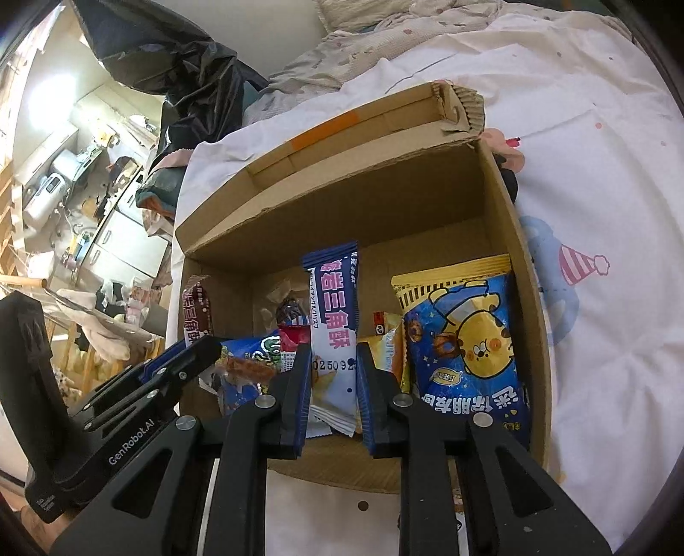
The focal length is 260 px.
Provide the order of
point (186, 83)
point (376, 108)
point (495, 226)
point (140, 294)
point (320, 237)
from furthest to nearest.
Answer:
1. point (140, 294)
2. point (186, 83)
3. point (376, 108)
4. point (320, 237)
5. point (495, 226)

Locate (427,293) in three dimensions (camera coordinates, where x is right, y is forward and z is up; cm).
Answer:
(5.4, 14.2, -0.5)

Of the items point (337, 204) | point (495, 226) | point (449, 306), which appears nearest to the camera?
point (449, 306)

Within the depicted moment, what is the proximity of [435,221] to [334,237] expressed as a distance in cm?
9.0

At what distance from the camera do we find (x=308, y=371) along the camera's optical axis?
0.316 ft

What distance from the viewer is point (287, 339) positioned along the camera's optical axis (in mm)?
214

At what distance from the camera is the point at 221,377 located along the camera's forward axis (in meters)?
0.22

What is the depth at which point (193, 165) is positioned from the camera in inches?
19.98

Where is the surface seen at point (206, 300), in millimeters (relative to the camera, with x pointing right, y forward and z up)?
(-87, 169, -11)

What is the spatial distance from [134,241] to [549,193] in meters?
2.94

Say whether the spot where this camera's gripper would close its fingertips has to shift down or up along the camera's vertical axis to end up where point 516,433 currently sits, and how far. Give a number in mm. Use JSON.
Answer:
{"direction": "down", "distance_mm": 41}

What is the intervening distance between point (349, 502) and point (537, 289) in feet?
0.73

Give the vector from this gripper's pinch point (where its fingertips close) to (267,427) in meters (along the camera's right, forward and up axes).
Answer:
(-0.020, -0.060, -0.006)

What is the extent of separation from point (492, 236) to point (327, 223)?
13.3 centimetres

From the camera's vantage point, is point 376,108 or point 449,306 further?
point 376,108

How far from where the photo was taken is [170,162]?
0.48 meters

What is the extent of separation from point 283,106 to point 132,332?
55.92 inches

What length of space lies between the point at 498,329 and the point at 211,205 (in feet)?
1.04

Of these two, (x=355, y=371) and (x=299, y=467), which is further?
(x=299, y=467)

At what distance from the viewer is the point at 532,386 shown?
3.74 inches

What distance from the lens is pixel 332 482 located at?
0.12 meters

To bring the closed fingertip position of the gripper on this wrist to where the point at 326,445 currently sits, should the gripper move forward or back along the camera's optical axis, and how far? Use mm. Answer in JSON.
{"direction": "forward", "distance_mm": 56}

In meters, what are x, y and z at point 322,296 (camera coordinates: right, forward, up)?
(-0.004, 0.117, -0.005)

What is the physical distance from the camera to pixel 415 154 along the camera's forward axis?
136 millimetres

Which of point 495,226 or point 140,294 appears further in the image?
point 140,294

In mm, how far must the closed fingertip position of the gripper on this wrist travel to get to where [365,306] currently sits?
115

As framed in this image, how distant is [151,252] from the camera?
2268 mm
